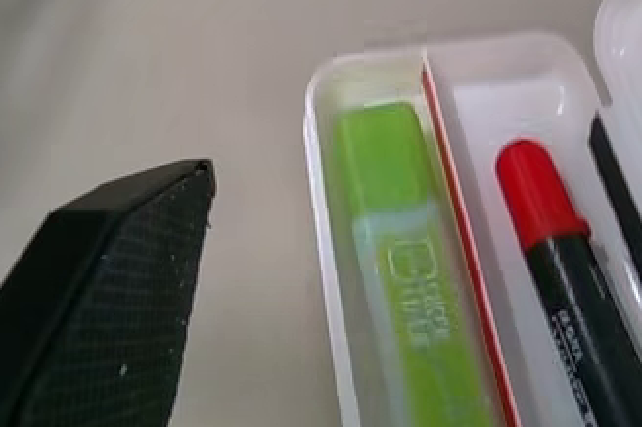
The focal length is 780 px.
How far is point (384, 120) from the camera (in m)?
0.22
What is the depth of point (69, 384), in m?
0.06
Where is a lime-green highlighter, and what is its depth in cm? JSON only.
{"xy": [447, 422], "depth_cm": 17.9}
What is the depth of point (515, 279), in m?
0.21
